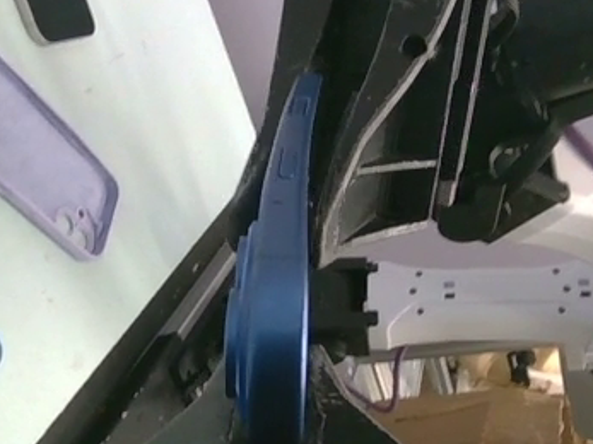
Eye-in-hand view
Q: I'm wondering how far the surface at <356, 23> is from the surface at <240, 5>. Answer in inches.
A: 23.3 inches
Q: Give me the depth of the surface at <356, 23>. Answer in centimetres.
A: 23.5 centimetres
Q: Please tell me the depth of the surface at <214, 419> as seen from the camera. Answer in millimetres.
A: 96 millimetres
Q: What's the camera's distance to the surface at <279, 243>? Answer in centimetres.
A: 10.0 centimetres
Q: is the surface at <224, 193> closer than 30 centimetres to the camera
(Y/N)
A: N
